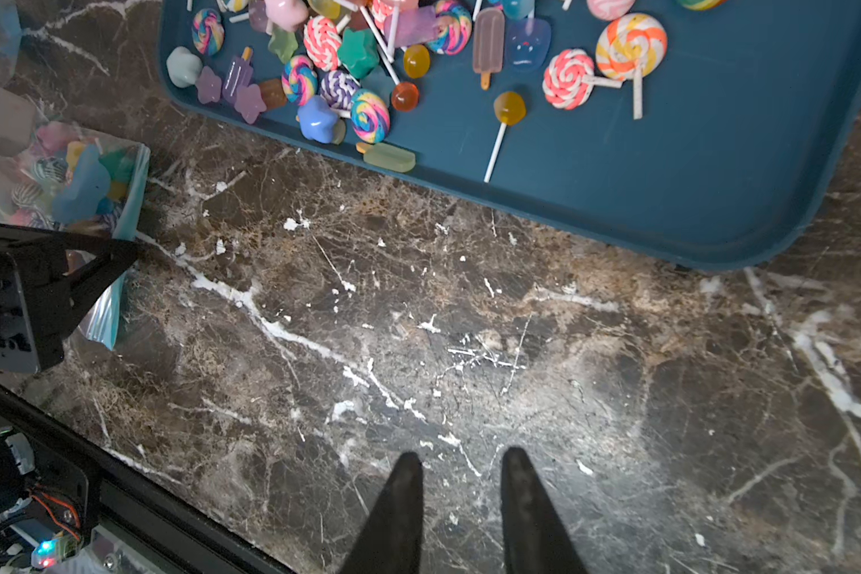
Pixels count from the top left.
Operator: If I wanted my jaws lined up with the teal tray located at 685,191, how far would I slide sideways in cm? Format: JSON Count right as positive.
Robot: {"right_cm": 9.9}
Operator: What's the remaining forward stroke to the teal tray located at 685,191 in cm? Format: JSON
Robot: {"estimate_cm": 10.2}
